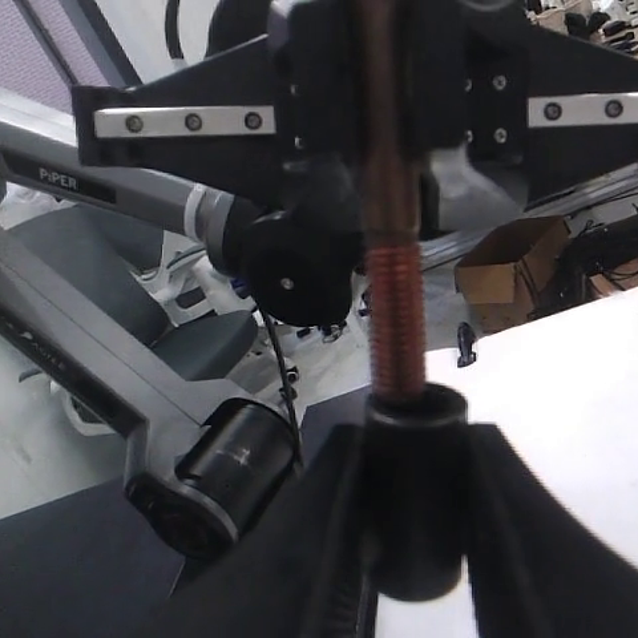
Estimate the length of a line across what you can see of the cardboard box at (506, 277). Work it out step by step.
Physical size: about 40.9 cm
Edges: (472, 310), (565, 223)
Apparent size = sqrt((565 - 472)^2 + (310 - 223)^2) = 127 px
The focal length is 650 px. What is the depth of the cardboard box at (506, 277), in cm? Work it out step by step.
Depth = focal length * physical size / apparent size = 650 * 40.9 / 127 = 209.3 cm
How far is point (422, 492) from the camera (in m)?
0.11
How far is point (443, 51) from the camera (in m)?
0.09
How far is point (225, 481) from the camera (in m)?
0.41
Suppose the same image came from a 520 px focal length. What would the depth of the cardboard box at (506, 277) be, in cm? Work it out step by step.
Depth = focal length * physical size / apparent size = 520 * 40.9 / 127 = 167.5 cm
